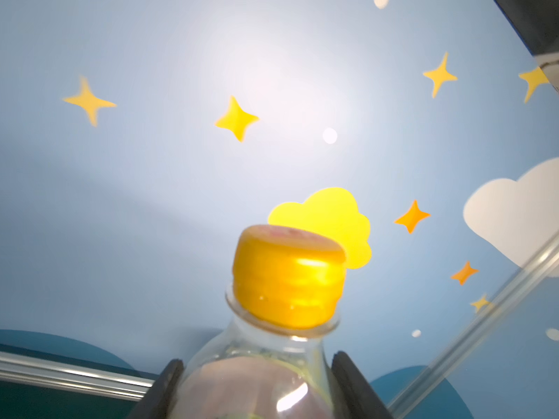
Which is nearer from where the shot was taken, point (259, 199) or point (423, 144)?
point (259, 199)

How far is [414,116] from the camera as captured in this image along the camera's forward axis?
0.423 m

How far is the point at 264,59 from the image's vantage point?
0.326 m

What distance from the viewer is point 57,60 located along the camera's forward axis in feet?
0.845

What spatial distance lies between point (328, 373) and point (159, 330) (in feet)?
1.595

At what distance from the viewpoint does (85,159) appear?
30.0cm

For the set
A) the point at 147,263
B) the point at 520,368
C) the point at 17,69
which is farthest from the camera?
the point at 520,368

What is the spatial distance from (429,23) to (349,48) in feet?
0.398

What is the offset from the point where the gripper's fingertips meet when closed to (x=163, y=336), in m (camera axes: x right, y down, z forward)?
(-0.232, 0.194, 0.364)

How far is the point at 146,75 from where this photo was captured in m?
0.290

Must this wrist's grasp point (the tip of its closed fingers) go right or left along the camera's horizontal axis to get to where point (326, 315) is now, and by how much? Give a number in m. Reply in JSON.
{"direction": "right", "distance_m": 0.026}

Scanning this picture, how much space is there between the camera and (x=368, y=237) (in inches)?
19.46

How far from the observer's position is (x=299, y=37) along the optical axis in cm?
33.0

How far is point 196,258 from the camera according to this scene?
1.337 ft

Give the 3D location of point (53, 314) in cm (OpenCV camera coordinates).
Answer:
(-40.9, 17.7, 36.7)

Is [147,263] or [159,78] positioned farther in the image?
[147,263]

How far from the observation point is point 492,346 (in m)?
0.676

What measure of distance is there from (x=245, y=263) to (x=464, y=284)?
74.0 cm

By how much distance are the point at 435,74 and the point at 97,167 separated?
0.524m

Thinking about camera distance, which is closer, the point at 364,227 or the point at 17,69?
the point at 17,69

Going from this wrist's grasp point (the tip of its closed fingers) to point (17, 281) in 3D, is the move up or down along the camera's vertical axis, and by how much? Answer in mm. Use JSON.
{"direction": "down", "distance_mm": 53}

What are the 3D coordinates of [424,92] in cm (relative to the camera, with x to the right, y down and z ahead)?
(22.5, -17.2, 41.2)

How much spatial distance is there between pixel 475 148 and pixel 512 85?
98 millimetres

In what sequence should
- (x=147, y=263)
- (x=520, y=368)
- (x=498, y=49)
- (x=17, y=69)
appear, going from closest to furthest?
(x=17, y=69), (x=147, y=263), (x=498, y=49), (x=520, y=368)

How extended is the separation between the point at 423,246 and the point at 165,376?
1.913ft

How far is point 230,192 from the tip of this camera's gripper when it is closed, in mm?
309

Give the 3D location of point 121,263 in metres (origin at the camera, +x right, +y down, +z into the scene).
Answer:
(-0.272, 0.088, 0.370)
